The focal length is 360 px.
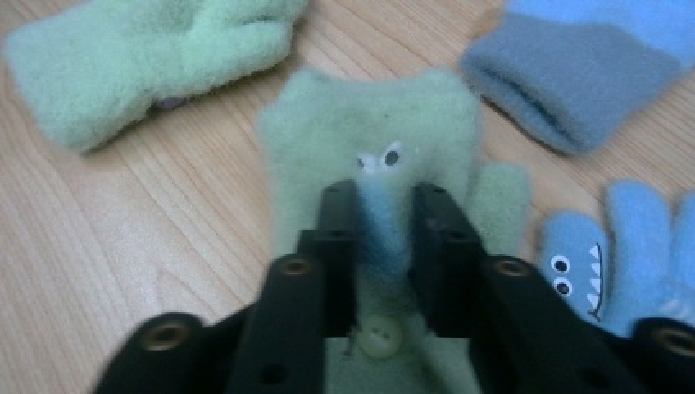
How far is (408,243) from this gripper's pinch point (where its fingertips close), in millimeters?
28

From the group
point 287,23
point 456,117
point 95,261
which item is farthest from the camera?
point 287,23

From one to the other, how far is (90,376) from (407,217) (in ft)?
0.33

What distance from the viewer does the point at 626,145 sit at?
13.4cm

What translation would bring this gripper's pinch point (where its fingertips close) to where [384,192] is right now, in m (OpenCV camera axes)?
(0.000, -0.007, -0.024)

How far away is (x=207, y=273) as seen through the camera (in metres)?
0.11

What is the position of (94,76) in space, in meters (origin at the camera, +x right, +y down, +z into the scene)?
(-0.085, -0.041, 0.119)

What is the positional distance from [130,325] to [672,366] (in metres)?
0.12

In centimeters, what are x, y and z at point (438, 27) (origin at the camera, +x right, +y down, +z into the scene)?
(4.1, -7.5, 15.7)

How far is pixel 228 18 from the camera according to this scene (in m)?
0.13

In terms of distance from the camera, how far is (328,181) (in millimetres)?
92

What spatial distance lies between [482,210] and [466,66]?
66 mm

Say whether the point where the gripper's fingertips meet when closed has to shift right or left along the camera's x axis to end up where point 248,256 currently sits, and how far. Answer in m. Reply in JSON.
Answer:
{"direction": "left", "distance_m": 0.041}

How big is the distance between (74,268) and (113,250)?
1.2 centimetres

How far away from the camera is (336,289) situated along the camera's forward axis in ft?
0.23

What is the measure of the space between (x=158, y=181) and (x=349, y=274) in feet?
0.29

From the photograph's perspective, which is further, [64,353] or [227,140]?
[227,140]

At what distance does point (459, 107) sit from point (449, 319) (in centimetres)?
5.2

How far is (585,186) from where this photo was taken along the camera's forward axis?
5.00 inches

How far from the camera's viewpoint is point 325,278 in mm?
70

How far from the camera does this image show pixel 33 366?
0.10m

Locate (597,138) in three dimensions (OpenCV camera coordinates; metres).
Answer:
(0.083, -0.019, 0.117)

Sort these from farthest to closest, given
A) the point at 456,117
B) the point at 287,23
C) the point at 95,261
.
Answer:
the point at 287,23
the point at 95,261
the point at 456,117

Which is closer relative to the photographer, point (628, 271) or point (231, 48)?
point (628, 271)

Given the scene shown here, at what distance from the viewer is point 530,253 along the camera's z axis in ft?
0.38

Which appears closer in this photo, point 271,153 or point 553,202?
point 271,153

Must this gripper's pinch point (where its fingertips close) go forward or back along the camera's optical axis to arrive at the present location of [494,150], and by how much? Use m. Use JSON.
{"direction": "forward", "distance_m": 0.020}
